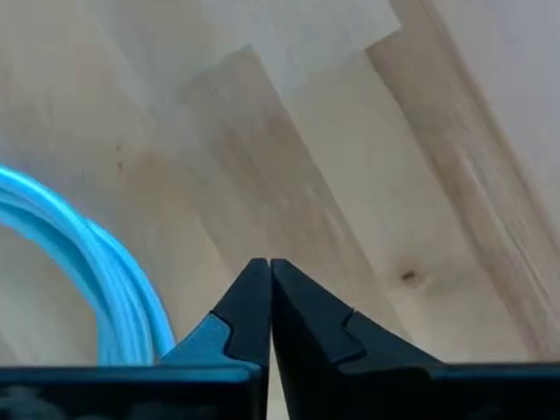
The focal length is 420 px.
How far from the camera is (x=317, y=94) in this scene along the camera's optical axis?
0.442 ft

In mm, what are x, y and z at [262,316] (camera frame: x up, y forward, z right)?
(-19, 74, -3)

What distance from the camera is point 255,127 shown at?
0.447 ft

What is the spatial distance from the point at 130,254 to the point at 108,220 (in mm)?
14

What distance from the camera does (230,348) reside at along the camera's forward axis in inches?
2.42

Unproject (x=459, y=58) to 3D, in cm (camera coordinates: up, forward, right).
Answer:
(4.7, 13.4, 5.5)

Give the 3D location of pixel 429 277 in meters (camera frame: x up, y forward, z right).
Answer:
(-0.023, 0.145, 0.050)

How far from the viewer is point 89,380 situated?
0.106 ft

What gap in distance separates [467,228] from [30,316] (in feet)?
0.516

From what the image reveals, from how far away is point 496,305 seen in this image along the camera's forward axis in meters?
0.147

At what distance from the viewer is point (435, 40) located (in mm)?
133

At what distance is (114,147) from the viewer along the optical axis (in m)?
0.137

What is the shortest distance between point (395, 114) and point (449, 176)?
0.026 metres

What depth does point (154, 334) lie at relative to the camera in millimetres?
140

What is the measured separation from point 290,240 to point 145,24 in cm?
8.5

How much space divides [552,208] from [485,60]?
5.2 cm

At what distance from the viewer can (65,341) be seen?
0.484ft

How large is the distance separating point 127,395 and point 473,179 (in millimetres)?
132
